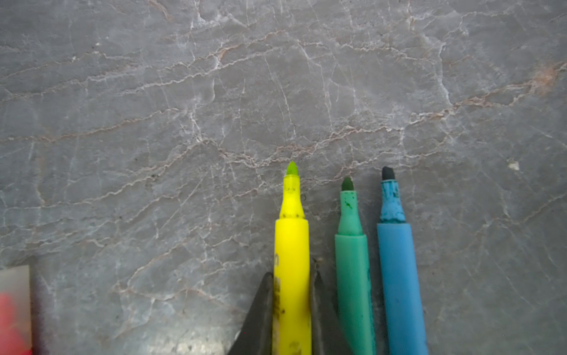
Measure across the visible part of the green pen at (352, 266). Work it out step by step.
Actual size ≈ 1.4 cm
Edges: (336, 268), (369, 265)
Size in the image = √((369 − 336)² + (268 − 265)²) = 33 px
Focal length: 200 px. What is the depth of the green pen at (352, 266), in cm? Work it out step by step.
Depth = focal length × actual size / size in the image = 200 × 1.4 / 33 = 8.5 cm
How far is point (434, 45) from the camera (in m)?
0.124
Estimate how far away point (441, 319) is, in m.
0.096
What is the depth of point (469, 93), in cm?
11.8
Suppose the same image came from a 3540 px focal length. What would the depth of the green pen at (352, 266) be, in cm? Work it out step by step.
Depth = focal length × actual size / size in the image = 3540 × 1.4 / 33 = 150.2 cm
